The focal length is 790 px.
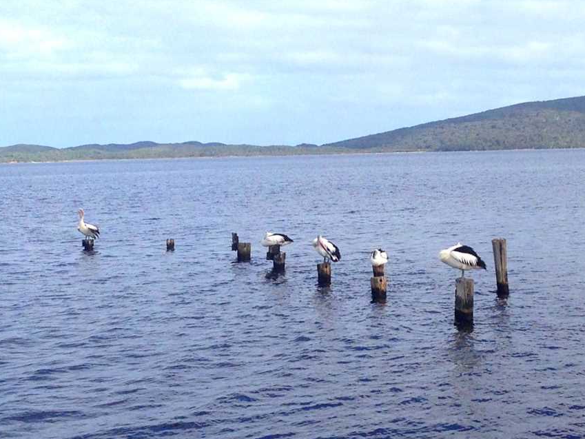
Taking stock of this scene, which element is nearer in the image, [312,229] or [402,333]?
[402,333]

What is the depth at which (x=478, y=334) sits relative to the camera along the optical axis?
737 inches

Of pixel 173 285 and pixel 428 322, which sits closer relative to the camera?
pixel 428 322

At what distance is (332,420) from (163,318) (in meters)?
8.51

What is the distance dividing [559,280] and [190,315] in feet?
37.8

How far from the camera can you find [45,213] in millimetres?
58837

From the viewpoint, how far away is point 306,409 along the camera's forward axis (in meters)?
14.4

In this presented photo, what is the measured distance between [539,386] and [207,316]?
9.35 meters

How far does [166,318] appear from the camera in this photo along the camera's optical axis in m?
21.2

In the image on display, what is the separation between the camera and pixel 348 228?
42058 millimetres

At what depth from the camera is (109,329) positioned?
66.0 feet

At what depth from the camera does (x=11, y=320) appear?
2123 cm

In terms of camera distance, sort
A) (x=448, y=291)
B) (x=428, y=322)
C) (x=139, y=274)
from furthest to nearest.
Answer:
1. (x=139, y=274)
2. (x=448, y=291)
3. (x=428, y=322)

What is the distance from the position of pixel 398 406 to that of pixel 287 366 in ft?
10.2

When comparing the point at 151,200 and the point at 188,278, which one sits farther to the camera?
the point at 151,200

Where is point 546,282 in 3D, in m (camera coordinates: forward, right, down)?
(24.38, 7.86, 1.94)

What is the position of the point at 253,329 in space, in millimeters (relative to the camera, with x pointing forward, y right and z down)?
(19873, -972, 2759)

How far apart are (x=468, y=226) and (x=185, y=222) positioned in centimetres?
1731

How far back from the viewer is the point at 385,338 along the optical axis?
18.6m

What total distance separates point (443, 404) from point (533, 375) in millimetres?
2467

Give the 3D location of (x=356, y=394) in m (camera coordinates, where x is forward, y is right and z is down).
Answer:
(15.04, 1.22, 3.34)

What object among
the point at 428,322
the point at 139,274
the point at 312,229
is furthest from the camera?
the point at 312,229

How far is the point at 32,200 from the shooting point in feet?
261
